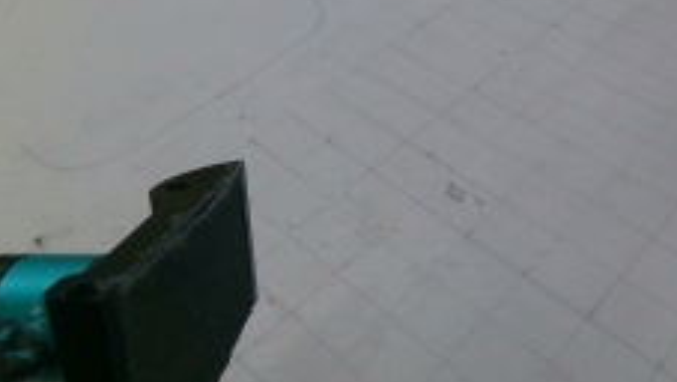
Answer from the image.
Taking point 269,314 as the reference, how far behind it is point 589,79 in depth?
Approx. 51 mm.
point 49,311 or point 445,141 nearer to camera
Point 49,311.
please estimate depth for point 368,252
Approx. 219 mm.
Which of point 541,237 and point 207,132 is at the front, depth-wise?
Point 541,237.
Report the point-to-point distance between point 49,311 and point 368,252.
Approx. 155 mm.
